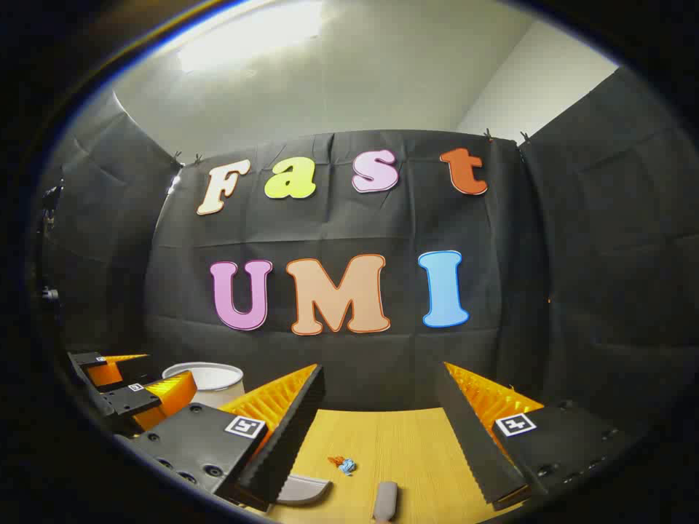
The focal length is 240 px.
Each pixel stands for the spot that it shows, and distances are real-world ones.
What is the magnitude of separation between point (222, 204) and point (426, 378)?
41.79 inches

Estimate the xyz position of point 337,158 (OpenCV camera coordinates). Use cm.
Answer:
(-5.4, -45.7, 85.3)

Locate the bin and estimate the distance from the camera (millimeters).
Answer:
(205, 378), 479 millimeters

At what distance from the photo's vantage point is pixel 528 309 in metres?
0.64

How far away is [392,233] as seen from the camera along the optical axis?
0.76m

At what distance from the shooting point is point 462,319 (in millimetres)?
681

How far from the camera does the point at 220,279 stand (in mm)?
801

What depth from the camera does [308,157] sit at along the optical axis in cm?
87.2

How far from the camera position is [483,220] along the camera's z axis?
73.5cm

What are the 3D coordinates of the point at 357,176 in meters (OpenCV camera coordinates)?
(0.024, -0.353, 0.822)

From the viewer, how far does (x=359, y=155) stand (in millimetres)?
839

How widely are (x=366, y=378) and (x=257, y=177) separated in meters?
0.94

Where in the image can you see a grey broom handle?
[385,500]

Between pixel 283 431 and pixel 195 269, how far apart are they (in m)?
0.96

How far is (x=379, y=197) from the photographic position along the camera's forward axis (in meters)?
0.80

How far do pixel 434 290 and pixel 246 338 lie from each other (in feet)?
2.17

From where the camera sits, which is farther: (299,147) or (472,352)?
(299,147)
